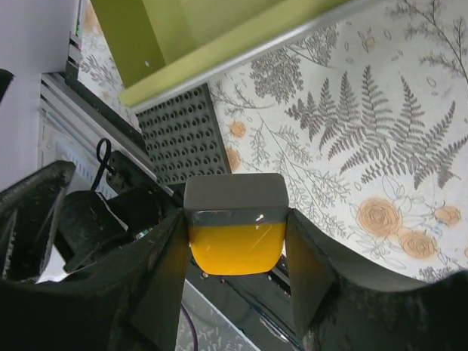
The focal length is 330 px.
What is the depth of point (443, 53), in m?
0.246
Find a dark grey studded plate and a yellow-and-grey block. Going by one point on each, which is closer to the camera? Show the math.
Dark grey studded plate: at (178, 124), depth ≈ 40.9 cm
Yellow-and-grey block: at (236, 204), depth ≈ 13.4 cm
Compare the depths: 13.4 < 40.9
Answer: yellow-and-grey block
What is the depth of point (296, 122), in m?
0.330
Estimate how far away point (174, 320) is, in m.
0.109
